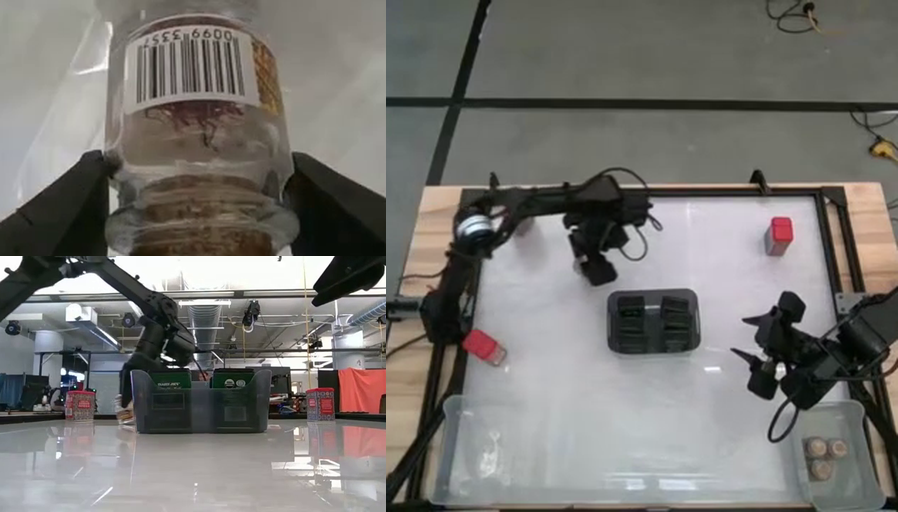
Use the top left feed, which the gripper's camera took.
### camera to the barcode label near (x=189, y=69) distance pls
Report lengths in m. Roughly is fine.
0.10 m, roughly.

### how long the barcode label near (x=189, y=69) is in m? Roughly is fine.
It comes to about 0.03 m.

